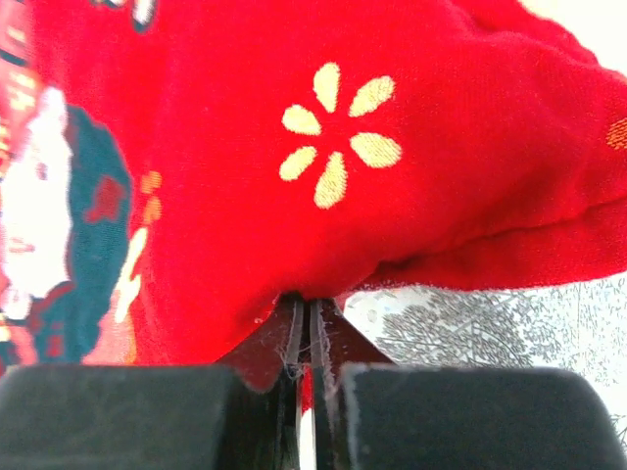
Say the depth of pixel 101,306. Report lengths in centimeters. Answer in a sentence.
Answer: The distance between the lens and pixel 101,306 is 23.3 centimeters.
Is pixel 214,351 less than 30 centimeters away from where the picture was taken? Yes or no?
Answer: Yes
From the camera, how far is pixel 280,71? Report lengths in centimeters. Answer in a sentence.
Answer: The estimated depth of pixel 280,71 from the camera is 14.4 centimeters.
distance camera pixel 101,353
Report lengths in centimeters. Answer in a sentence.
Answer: Along the camera's viewing axis, pixel 101,353 is 22.7 centimeters out.
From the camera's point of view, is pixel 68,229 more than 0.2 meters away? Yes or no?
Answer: Yes
